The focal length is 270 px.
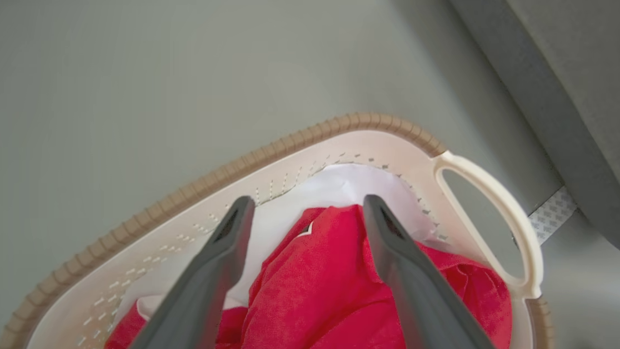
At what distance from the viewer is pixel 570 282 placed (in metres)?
0.356

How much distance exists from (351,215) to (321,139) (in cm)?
8.0

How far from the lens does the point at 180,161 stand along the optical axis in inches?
11.21

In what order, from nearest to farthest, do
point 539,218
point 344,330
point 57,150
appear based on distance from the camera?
point 344,330 → point 57,150 → point 539,218

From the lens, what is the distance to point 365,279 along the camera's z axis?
22.0cm

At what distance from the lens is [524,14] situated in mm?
276

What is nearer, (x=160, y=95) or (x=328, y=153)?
(x=328, y=153)

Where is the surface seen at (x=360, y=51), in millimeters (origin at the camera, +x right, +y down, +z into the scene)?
(68, -166, 361)

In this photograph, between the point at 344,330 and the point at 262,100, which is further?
the point at 262,100

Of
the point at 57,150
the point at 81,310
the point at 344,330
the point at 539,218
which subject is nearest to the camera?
the point at 81,310

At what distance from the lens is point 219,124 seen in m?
0.301

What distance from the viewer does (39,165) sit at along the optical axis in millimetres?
255

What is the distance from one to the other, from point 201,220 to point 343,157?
115mm

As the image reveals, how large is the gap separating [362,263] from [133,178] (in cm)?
23.8

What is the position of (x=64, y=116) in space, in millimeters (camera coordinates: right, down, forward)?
(-260, -60, 269)

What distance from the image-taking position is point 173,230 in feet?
0.547

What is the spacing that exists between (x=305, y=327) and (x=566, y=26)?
360mm

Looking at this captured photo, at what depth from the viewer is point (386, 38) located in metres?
0.375

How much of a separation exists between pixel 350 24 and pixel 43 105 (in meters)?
0.379

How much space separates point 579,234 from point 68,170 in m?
0.635

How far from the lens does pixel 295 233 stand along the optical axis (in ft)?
0.773

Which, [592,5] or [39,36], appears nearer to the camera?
[592,5]

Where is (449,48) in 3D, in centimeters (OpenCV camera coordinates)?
(20.5, -18.5, 39.2)
